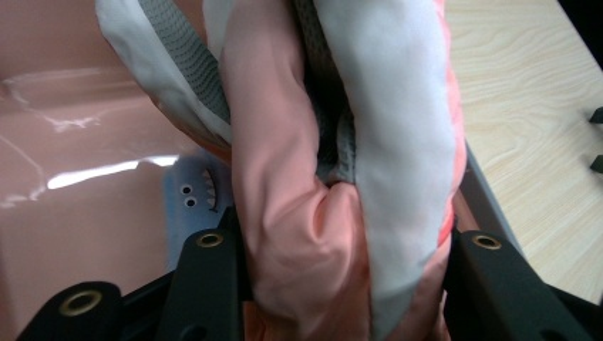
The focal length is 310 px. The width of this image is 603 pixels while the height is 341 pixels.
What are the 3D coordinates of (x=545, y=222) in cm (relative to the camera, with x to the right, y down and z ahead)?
(24.1, 5.2, 30.0)

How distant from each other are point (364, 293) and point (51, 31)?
16.9 centimetres

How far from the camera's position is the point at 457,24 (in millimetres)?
352

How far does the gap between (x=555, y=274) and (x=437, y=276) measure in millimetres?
300

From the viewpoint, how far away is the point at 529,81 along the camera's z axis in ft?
1.261

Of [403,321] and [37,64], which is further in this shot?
[37,64]

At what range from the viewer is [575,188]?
0.346 meters

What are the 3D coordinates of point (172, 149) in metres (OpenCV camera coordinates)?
(-0.071, -0.011, 0.173)

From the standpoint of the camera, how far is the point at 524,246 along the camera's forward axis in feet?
0.903

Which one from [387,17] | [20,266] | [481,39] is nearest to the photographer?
[387,17]

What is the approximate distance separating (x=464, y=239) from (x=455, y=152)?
0.024 meters

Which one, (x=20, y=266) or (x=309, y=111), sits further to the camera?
(x=20, y=266)

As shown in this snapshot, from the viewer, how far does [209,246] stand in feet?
0.239

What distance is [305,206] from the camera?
0.067m

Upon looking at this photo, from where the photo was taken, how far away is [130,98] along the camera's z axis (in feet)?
0.560

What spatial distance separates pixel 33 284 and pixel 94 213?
3.6 cm

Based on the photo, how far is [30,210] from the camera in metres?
0.139
